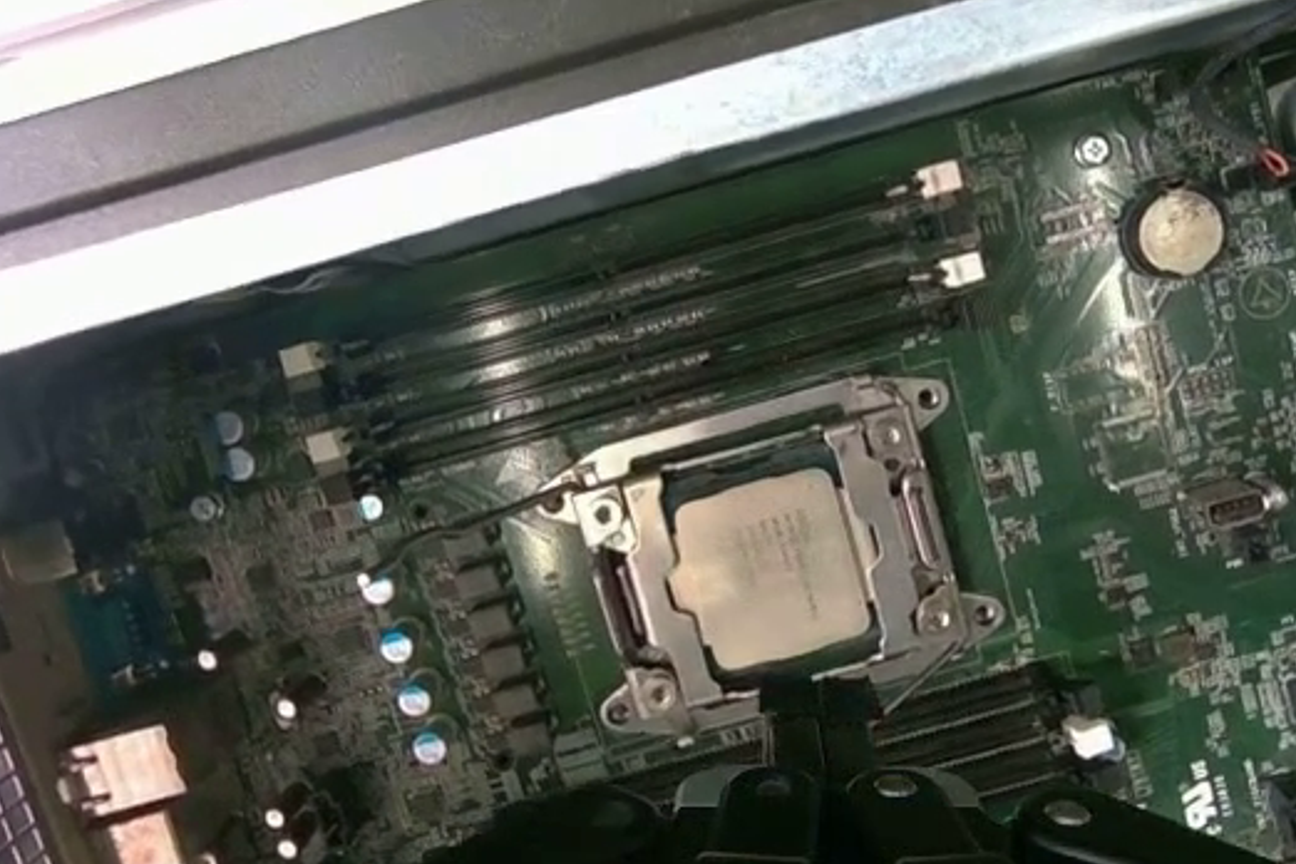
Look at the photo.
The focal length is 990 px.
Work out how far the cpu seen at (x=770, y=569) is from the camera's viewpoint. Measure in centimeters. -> The cpu seen at (x=770, y=569) sits 23.5 cm from the camera.
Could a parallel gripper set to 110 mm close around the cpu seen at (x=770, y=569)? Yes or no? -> Yes.
